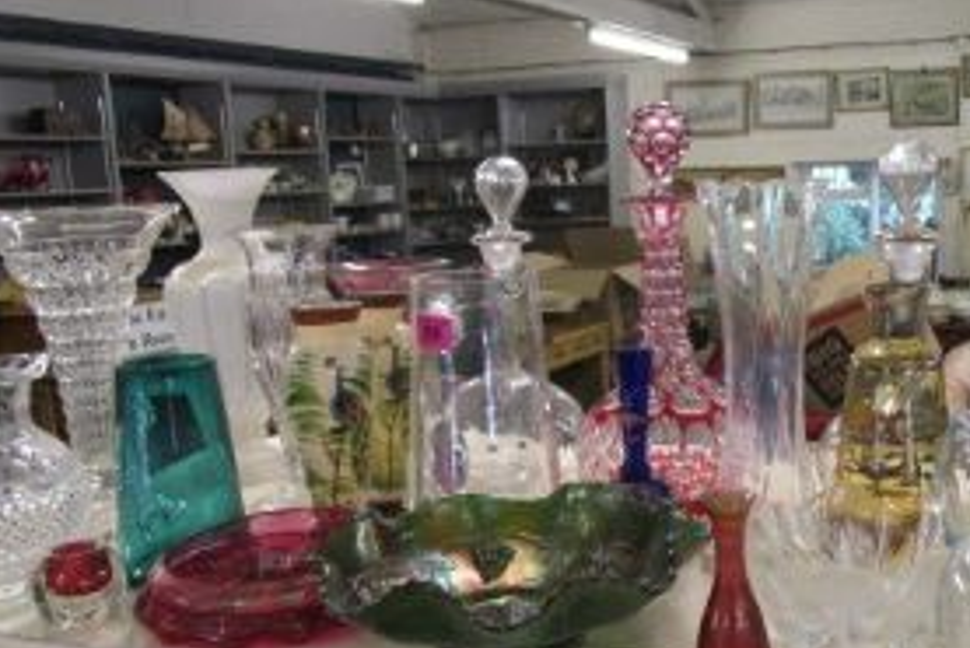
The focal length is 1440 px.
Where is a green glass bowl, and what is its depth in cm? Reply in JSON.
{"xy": [506, 569], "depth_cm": 80.1}
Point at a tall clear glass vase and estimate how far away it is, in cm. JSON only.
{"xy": [768, 390], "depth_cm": 86.9}
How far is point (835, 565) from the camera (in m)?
0.748
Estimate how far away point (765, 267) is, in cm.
84.4
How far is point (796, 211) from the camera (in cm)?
84.3
